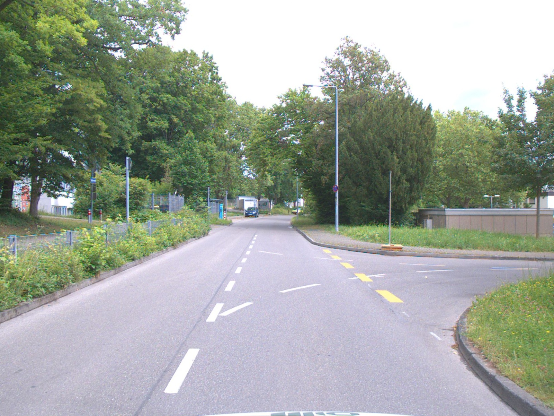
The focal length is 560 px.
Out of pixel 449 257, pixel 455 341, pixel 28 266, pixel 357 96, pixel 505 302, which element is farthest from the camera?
pixel 357 96

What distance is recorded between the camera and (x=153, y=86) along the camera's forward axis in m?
64.5

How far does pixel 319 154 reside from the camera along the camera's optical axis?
4973 centimetres

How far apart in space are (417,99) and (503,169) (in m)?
10.2

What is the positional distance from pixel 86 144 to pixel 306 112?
22725mm

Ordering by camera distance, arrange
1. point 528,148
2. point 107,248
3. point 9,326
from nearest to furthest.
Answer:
1. point 9,326
2. point 107,248
3. point 528,148

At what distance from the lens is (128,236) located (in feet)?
51.0

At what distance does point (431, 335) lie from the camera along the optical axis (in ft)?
23.2

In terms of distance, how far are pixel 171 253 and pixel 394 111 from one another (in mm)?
21248

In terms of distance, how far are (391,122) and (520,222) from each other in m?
9.24

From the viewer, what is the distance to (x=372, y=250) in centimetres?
2230

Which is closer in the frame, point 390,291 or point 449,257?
point 390,291

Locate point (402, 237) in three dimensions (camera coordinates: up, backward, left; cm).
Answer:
(-124, -2482, -557)

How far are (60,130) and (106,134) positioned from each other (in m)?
2.27

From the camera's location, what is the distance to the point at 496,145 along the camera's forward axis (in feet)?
88.1

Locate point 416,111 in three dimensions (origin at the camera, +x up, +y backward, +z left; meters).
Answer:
(5.83, -35.11, -8.82)

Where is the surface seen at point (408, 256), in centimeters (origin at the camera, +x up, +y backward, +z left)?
(-174, -2119, -499)

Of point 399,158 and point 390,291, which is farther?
point 399,158

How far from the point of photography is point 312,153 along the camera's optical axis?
1923 inches

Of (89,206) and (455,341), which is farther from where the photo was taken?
(89,206)

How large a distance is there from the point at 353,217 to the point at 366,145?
33.8ft

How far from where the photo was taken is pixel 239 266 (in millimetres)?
15477

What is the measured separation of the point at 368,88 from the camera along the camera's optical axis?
129 feet
